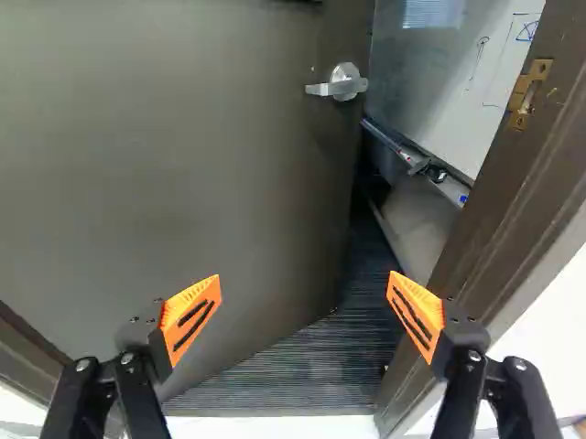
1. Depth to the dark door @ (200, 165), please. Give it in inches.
19.2 in.
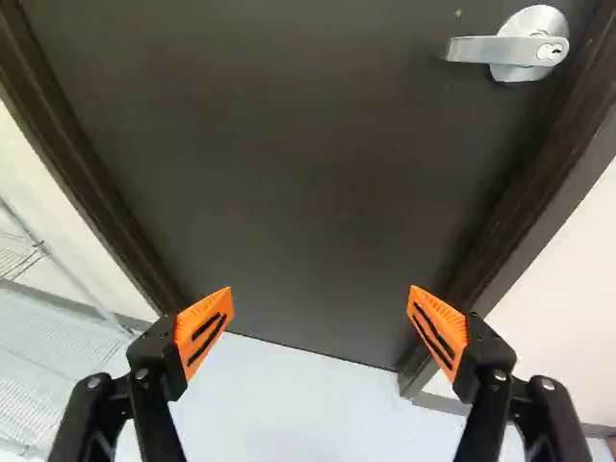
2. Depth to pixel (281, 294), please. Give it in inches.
30.2 in.
